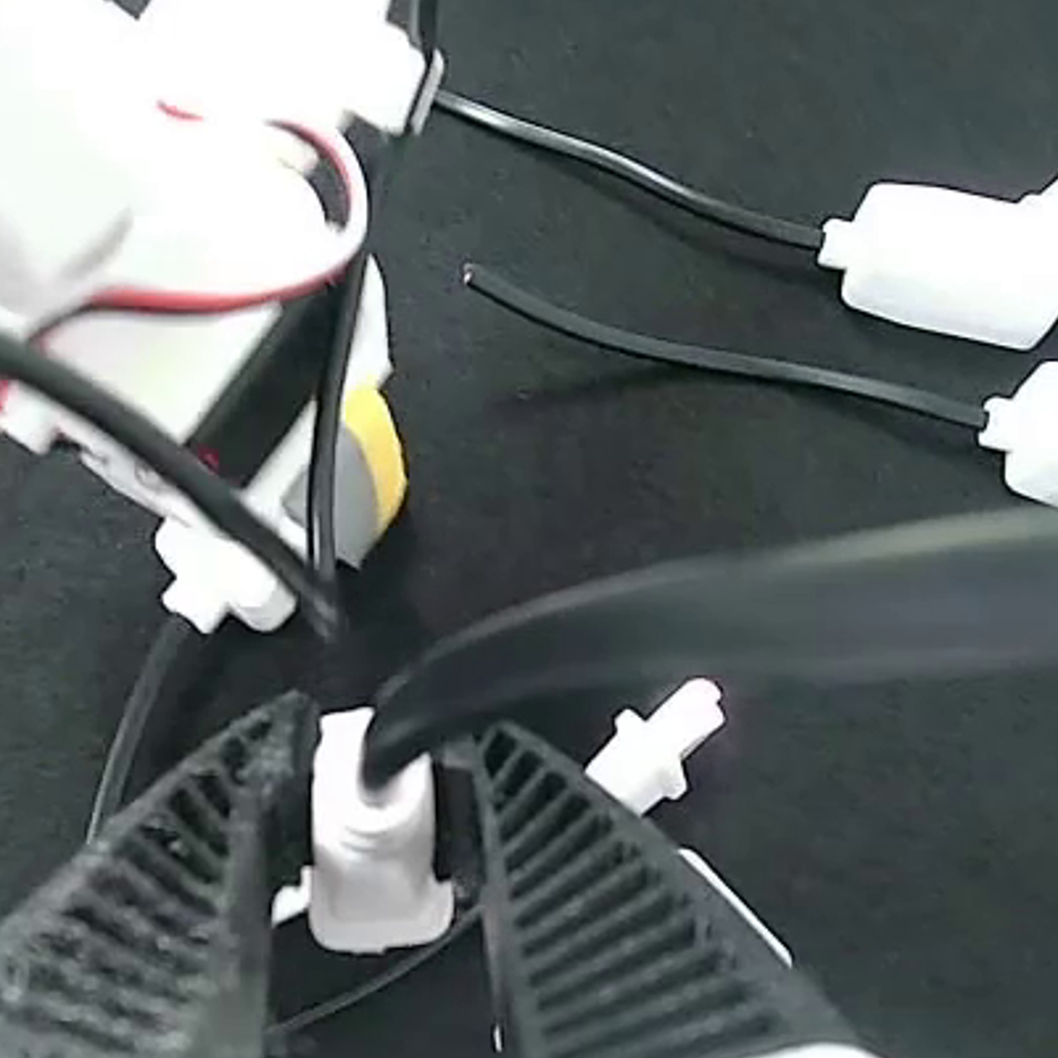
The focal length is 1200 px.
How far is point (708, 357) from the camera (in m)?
0.28
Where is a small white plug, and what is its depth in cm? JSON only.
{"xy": [639, 763], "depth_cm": 22.4}
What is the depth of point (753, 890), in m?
0.23
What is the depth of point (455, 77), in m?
0.33
